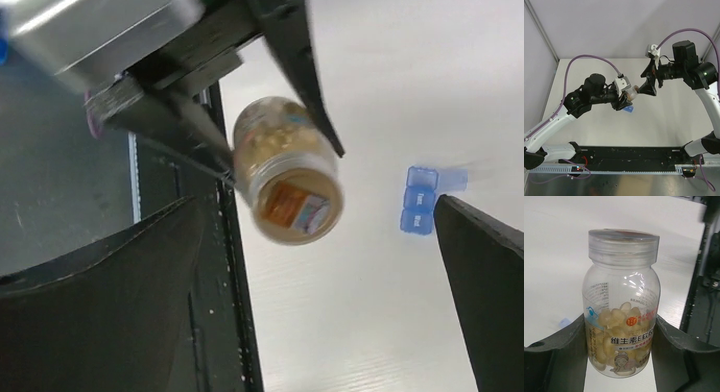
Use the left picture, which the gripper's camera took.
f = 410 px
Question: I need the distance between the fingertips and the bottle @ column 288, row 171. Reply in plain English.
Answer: The bottle @ column 288, row 171 is located 2.6 cm from the end effector's fingertips.

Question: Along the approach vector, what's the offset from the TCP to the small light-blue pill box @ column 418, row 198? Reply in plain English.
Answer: Along the tool axis, the small light-blue pill box @ column 418, row 198 sits beyond the tool tip by 21.0 cm.

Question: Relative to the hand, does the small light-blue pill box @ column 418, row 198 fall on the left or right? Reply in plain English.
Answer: Relative to the gripper, the small light-blue pill box @ column 418, row 198 is on the right.

